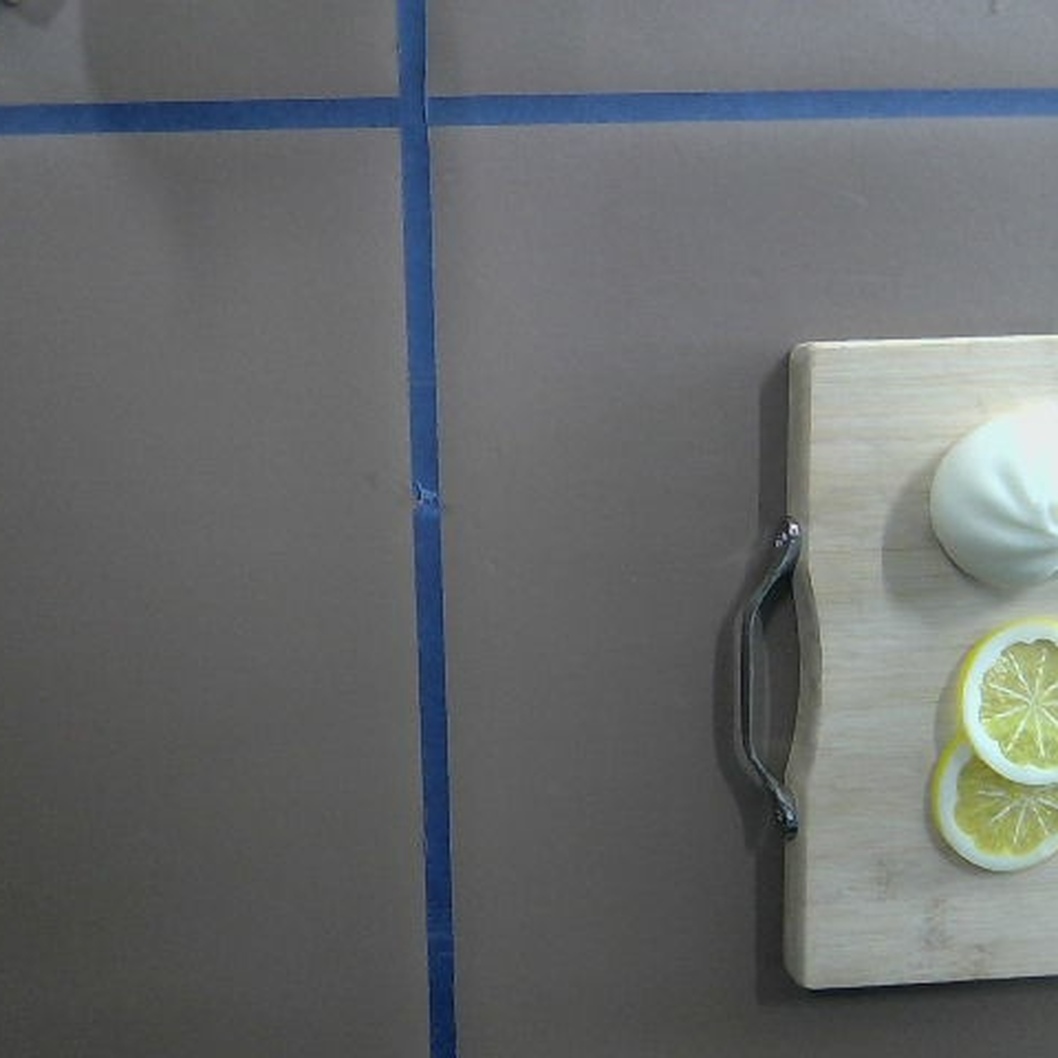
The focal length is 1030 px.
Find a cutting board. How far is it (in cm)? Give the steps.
Location: (884, 909)
Opposite edges: (958, 340), (958, 977)
Apparent size = 977 - 340 = 637 px
Physical size ~ 23.5 cm
Distance from the camera = focal length * physical size / apparent size = 1030 * 23.5 / 637 = 38.0 cm
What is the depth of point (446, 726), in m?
0.379
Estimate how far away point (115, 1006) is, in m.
0.384
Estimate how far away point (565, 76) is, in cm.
35.6
